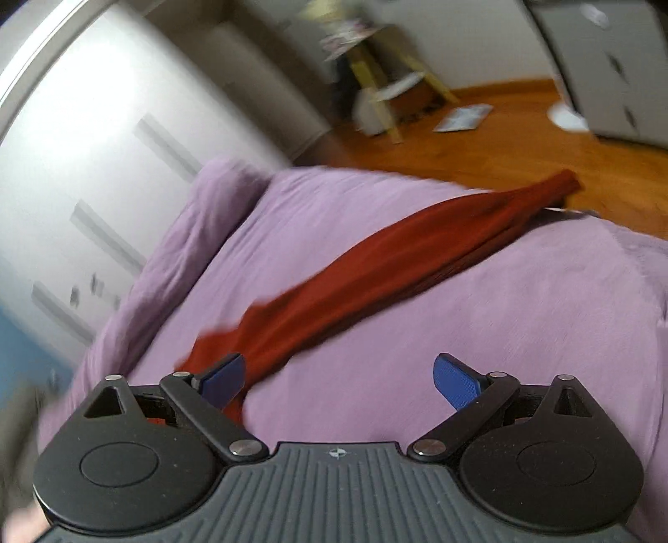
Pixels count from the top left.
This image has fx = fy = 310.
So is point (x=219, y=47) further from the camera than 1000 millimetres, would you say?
yes
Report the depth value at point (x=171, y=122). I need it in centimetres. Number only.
176.0
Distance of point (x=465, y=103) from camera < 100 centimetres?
no
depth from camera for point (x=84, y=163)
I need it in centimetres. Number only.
156.5
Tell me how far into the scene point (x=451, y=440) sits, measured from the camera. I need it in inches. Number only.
2.3
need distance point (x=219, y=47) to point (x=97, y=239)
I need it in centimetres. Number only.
279.9
